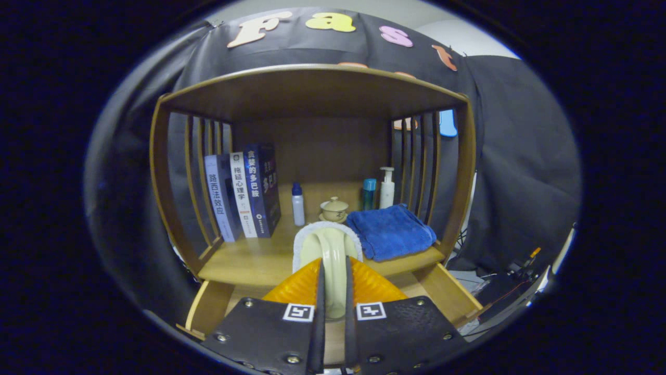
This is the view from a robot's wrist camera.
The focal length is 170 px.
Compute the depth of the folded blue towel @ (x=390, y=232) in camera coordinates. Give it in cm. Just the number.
33.3
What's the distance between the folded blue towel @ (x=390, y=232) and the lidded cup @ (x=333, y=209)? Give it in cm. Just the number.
17.8
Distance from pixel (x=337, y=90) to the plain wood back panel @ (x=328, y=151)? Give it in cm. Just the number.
26.8
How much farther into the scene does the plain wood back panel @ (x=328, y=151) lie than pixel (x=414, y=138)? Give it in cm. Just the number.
10.7
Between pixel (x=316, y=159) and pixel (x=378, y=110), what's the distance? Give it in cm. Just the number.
25.4
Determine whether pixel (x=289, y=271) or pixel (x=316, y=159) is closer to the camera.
pixel (x=289, y=271)
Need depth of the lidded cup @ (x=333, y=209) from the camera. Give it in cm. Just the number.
45.9
